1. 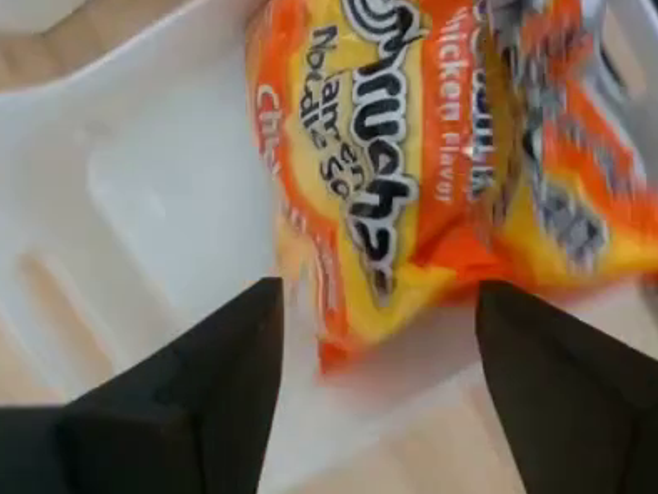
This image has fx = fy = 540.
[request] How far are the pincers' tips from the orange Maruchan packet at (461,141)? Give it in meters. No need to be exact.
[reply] 0.04
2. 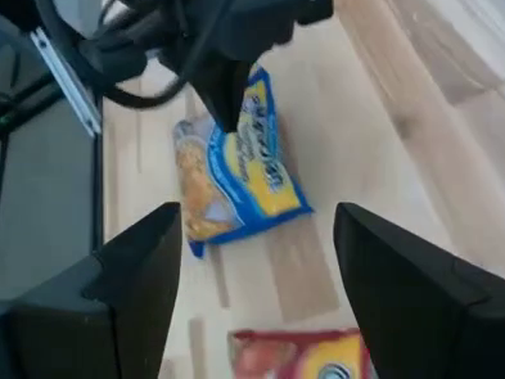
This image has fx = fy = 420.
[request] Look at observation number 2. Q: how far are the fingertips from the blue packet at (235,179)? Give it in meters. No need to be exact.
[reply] 0.25
